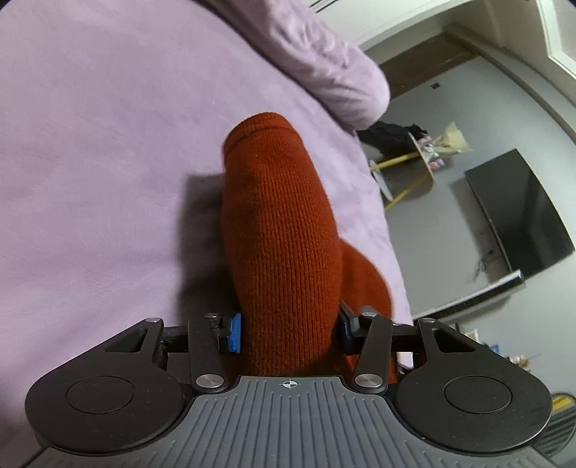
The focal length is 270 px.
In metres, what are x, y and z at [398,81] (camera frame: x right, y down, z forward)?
(1.377, -1.978, 2.754)

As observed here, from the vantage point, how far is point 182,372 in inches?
4.83

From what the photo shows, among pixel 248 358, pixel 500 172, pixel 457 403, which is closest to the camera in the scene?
pixel 457 403

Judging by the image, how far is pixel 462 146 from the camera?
169.7 centimetres

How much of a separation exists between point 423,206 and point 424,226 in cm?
18.2

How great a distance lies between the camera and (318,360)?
0.107 meters

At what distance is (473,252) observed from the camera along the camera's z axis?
5.252ft

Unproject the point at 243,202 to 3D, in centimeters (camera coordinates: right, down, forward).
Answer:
(-2.4, -2.0, 14.2)

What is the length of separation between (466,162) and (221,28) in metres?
2.175

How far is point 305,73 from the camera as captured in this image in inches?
23.54

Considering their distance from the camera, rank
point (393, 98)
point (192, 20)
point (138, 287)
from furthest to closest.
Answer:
point (393, 98), point (192, 20), point (138, 287)

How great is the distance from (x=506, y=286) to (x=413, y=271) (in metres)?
0.811

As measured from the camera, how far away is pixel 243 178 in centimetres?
15.0

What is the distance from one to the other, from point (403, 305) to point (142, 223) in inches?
20.26

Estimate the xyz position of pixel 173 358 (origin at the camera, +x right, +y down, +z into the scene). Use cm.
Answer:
(-6.2, 6.4, 12.5)

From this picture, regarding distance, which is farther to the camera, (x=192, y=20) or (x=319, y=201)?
(x=192, y=20)

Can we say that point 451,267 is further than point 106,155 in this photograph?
Yes

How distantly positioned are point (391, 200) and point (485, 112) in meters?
1.354

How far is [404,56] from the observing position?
2.848 meters

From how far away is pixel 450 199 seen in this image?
185.5cm

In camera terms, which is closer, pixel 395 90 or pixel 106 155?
pixel 106 155

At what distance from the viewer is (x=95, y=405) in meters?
0.042

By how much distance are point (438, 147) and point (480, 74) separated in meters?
1.442
